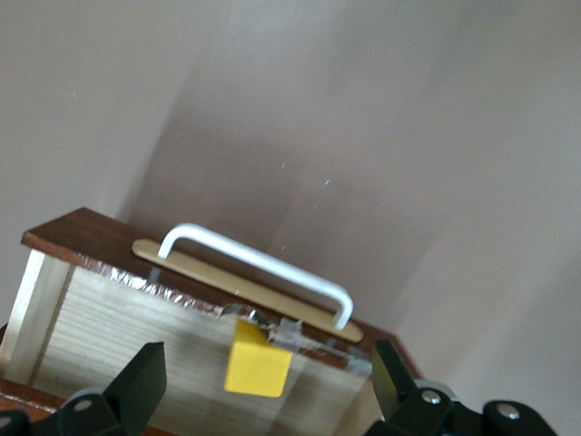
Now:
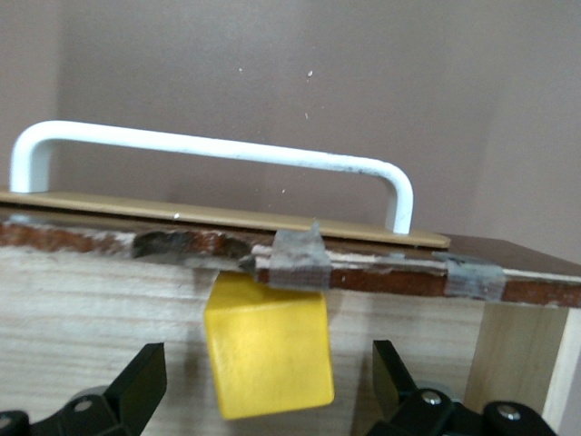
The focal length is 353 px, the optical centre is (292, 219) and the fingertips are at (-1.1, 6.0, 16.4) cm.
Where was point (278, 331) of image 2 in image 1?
[266, 360]
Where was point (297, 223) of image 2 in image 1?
[291, 311]
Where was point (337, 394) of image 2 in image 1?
[281, 392]
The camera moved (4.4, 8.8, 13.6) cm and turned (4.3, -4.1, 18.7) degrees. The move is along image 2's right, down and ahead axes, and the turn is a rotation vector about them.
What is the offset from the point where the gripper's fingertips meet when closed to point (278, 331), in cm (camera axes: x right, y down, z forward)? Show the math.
In image 1: (266, 360)
Lens distortion: small
With the camera's turn undone = (266, 360) rotated by (-4.3, 4.1, -18.7) degrees = (343, 388)
Disparity in x = 343 − 278 = 65 px
Pixels from centre = 343 − 292 = 51 px
Depth = (focal length × move right − pixels from centre × move ahead) ÷ disparity = (353 × 4.4 − 51 × 13.6) ÷ 65 = (1553.2 − 693.6) ÷ 65 = 859.6 ÷ 65 = 13.2 cm
Right of the camera = (x − centre x) × depth ÷ focal length = (278 − 292) × 13.2 ÷ 353 = -0.5 cm
Down from the camera = (y − centre y) × depth ÷ focal length = (331 − 219) × 13.2 ÷ 353 = 4.2 cm
Offset = (right, down, depth) − fingertips = (-0.5, 4.2, 13.2) − (-1.1, 6.0, 16.4) = (0.6, -1.8, -3.2) cm
Between the fingers? no
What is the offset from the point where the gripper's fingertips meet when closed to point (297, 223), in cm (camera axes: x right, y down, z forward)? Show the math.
In image 1: (291, 311)
Lens distortion: small
With the camera's turn undone = (291, 311) rotated by (-4.3, 4.1, -18.7) degrees = (351, 331)
Disparity in y = 331 − 223 = 108 px
Pixels from centre = 331 − 219 = 112 px
Depth = (focal length × move down − pixels from centre × move ahead) ÷ disparity = (353 × 8.8 − 112 × 13.6) ÷ 108 = (3106.4 − 1523.2) ÷ 108 = 1583.2 ÷ 108 = 14.7 cm
Right of the camera = (x − centre x) × depth ÷ focal length = (297 − 292) × 14.7 ÷ 353 = 0.2 cm
Down from the camera = (y − centre y) × depth ÷ focal length = (223 − 219) × 14.7 ÷ 353 = 0.2 cm
Offset = (right, down, depth) − fingertips = (0.2, 0.2, 14.7) − (-1.1, 6.0, 16.4) = (1.3, -5.8, -1.7) cm
Between the fingers? no
